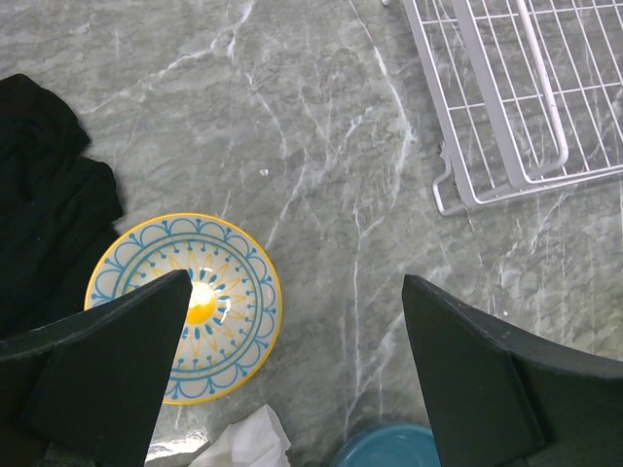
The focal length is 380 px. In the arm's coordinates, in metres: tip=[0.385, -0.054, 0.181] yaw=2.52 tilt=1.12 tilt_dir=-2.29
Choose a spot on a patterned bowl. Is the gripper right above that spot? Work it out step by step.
Patterned bowl: pixel (232, 325)
Where the gripper would land: (267, 298)
Gap right in the image ≈ -0.022 m
Gap up in the image ≈ -0.019 m
Image right, in the arm's axes = (cos(yaw), sin(yaw)) = (cos(2.52), sin(2.52)) = (-0.813, 0.582)
Image up, in the arm's axes = (-sin(yaw), cos(yaw)) = (-0.582, -0.813)
Move = gap right · image right + gap up · image up = -0.022 · (-0.813, 0.582) + (-0.019) · (-0.582, -0.813) = (0.029, 0.003) m
Goal = tip + move = (0.385, -0.054) + (0.029, 0.003) = (0.414, -0.051) m
Distance to move = √(0.029² + 0.003²) = 0.029 m
Lined up (within 0.02 m)? 0.029 ≥ 0.02, so no
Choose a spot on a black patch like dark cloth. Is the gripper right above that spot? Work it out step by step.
Black patch like dark cloth: pixel (59, 201)
Where the gripper would land: (267, 298)
Gap right in the image ≈ -0.145 m
Gap up in the image ≈ 0.062 m
Image right, in the arm's axes = (cos(yaw), sin(yaw)) = (cos(2.52), sin(2.52)) = (-0.813, 0.582)
Image up, in the arm's axes = (-sin(yaw), cos(yaw)) = (-0.582, -0.813)
Move = gap right · image right + gap up · image up = -0.145 · (-0.813, 0.582) + 0.062 · (-0.582, -0.813) = (0.082, -0.135) m
Goal = tip + move = (0.385, -0.054) + (0.082, -0.135) = (0.467, -0.189) m
Distance to move = √(0.082² + (-0.135)²) = 0.158 m
Lined up (within 0.02 m)? 0.158 ≥ 0.02, so no
